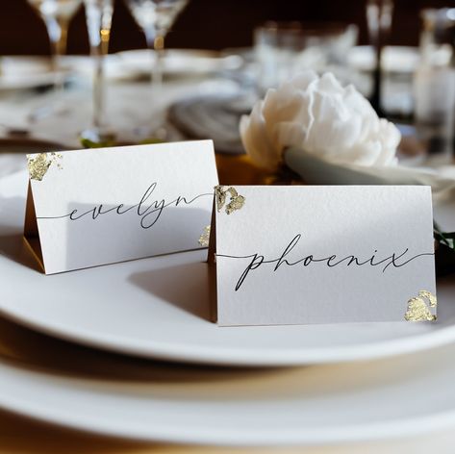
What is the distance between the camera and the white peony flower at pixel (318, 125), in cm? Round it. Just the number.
62
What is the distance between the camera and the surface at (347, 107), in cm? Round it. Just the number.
62
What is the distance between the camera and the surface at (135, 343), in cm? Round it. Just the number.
45
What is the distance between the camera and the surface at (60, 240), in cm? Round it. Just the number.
54
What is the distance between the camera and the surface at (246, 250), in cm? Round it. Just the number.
50
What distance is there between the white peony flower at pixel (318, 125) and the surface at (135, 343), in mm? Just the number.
218
